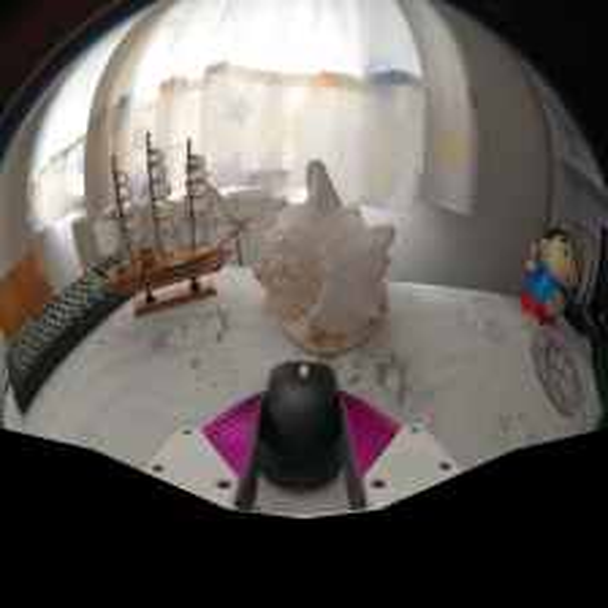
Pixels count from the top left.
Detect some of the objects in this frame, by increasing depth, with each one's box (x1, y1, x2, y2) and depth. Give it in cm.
round purple coaster: [204, 391, 402, 480]; 10.4 cm
white conch seashell: [252, 160, 396, 353]; 24.3 cm
wooden model sailing ship: [106, 133, 250, 315]; 25.2 cm
brown wooden board: [136, 282, 217, 318]; 31.4 cm

